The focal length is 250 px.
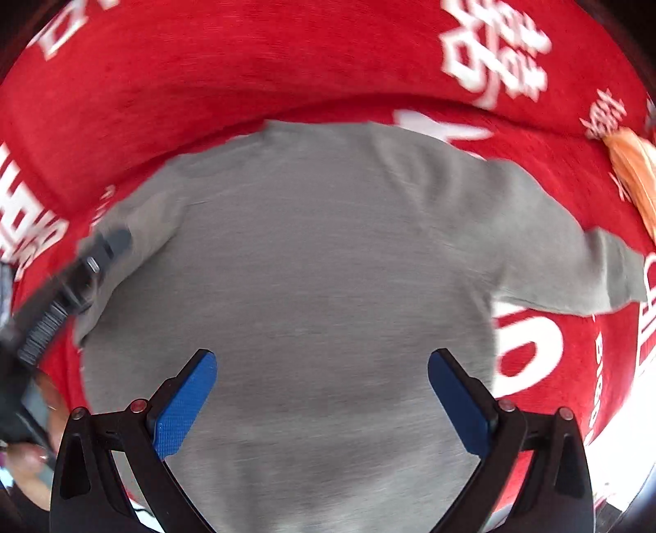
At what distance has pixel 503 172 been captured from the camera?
182 millimetres

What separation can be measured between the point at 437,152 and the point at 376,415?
22.7 cm

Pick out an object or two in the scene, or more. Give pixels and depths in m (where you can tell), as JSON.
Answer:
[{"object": "orange tassel", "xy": [634, 164]}, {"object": "red plush cover", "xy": [197, 82], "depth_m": 0.154}]

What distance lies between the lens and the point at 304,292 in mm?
177

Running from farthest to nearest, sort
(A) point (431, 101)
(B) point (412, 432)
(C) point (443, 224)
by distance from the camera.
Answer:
1. (A) point (431, 101)
2. (C) point (443, 224)
3. (B) point (412, 432)

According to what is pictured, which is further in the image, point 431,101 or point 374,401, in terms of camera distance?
point 431,101

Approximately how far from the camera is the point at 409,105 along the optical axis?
0.759 ft

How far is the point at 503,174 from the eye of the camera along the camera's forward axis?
0.596 ft

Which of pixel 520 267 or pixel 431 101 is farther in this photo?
pixel 431 101

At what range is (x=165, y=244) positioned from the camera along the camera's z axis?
20.4 cm

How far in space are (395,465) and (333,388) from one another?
0.250 ft

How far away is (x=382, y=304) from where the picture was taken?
170 millimetres

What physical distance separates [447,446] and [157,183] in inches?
15.22

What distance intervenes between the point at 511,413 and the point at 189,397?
114 millimetres

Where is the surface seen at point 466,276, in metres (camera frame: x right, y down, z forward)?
(0.109, -0.003, 0.168)

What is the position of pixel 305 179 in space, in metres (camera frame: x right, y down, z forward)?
(-0.013, -0.087, 0.206)

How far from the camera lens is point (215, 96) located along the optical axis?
17.9 centimetres

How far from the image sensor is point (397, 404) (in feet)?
0.490
